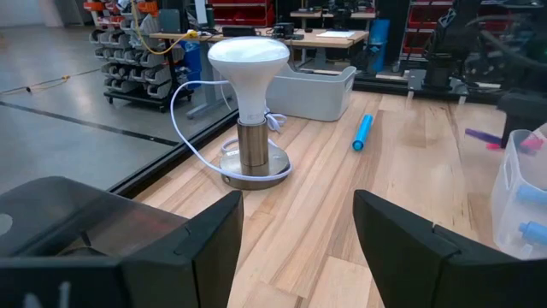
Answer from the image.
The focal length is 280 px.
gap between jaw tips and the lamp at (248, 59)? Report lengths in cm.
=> about 22.3 cm
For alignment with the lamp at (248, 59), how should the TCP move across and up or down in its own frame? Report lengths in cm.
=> left 4.0 cm; up 5.2 cm
